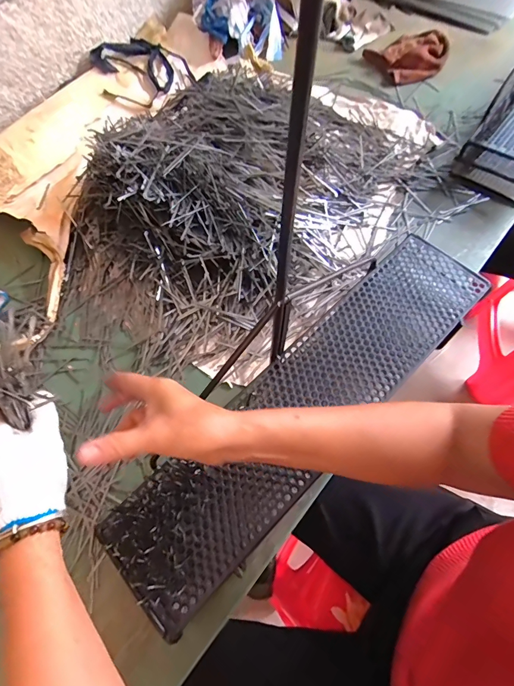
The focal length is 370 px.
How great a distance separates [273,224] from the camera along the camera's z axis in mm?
663

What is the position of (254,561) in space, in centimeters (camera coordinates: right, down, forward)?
(-0.3, 27.8, 46.9)

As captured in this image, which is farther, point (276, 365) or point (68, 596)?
point (276, 365)

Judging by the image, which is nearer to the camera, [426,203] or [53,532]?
[53,532]

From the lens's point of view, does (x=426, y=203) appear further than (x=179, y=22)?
No

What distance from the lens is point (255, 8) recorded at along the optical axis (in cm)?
103.0

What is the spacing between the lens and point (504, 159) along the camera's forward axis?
709 mm

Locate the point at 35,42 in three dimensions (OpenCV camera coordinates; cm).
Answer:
(-52.2, -70.7, 86.9)

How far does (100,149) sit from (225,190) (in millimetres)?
212

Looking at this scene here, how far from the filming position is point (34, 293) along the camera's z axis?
2.238 feet

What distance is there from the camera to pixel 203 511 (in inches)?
16.63

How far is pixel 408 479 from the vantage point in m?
0.352

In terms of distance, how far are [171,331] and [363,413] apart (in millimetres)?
382

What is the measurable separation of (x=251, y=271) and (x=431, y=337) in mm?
288

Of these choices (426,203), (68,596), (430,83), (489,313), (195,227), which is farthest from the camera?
(489,313)

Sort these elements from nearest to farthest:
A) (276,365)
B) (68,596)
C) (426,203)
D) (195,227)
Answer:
(68,596), (276,365), (195,227), (426,203)

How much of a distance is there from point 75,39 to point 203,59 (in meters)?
0.320

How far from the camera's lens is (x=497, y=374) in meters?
1.112

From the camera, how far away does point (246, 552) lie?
43.0cm

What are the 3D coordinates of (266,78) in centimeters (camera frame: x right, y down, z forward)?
(2.3, -64.6, 90.3)

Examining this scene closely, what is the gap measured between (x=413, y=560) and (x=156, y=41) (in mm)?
1320

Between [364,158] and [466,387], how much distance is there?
857 millimetres

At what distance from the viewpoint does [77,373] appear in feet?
1.995
